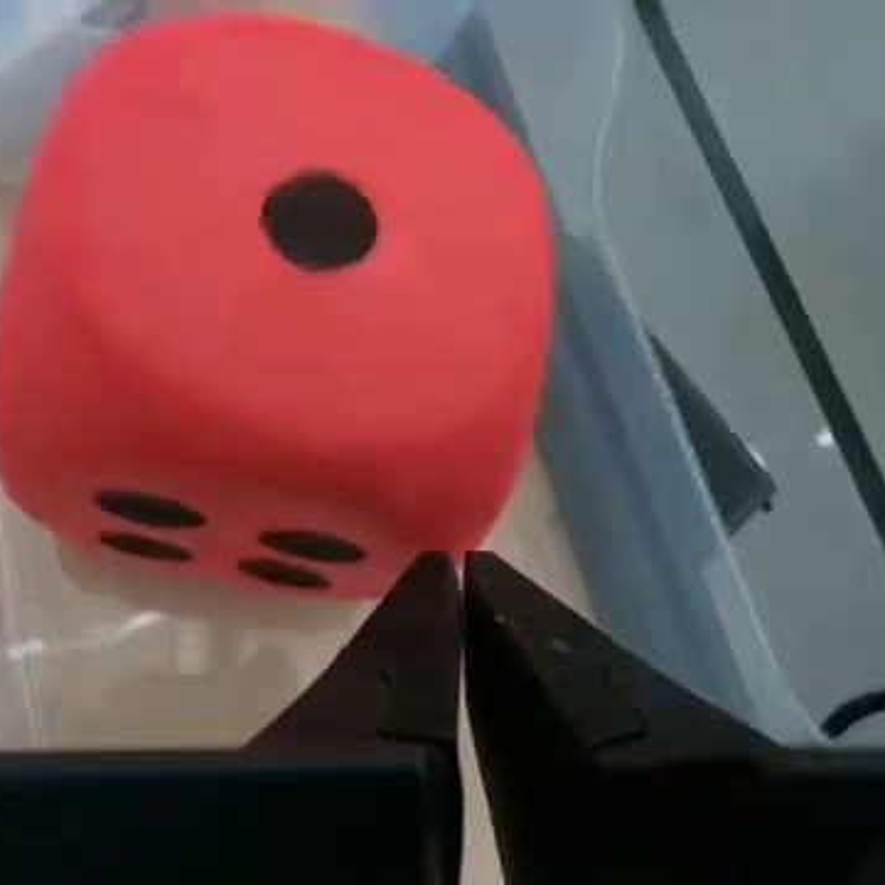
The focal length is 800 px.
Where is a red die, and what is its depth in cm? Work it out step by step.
Position in the image: (269, 345)
Edges: (15, 239), (542, 371)
Size in pixels = sqrt((542 - 15)**2 + (371 - 239)**2) = 543 px
Actual size ~ 8.2 cm
Depth = focal length * actual size / size in pixels = 800 * 8.2 / 543 = 12.1 cm
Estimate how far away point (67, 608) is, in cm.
16.7
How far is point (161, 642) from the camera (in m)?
0.170
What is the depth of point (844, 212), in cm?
167.0
